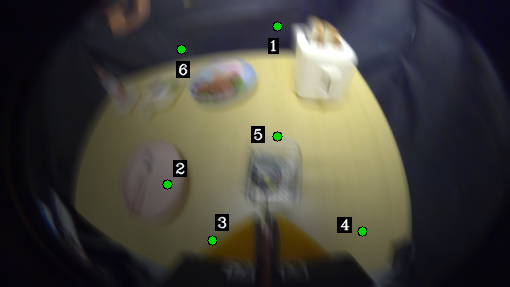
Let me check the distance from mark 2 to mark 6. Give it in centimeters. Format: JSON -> {"estimate_cm": 69}
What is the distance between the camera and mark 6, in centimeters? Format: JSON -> {"estimate_cm": 59}
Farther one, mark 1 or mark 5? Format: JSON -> {"estimate": "mark 1"}
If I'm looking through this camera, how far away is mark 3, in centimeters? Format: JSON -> {"estimate_cm": 26}
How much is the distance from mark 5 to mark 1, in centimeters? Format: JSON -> {"estimate_cm": 56}
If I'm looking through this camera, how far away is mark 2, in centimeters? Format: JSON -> {"estimate_cm": 32}
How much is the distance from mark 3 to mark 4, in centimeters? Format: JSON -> {"estimate_cm": 30}
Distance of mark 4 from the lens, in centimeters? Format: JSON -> {"estimate_cm": 22}
